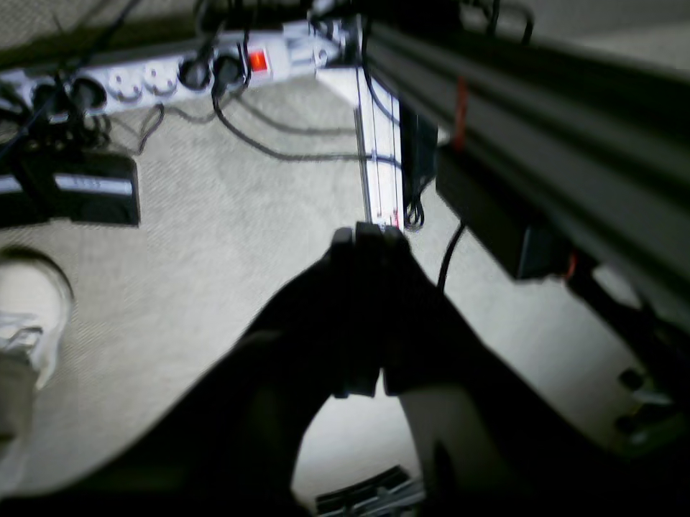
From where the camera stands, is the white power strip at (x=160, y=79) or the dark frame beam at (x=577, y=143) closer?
dark frame beam
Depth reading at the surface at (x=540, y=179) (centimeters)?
18.3
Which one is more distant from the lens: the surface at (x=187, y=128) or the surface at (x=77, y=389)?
surface at (x=77, y=389)
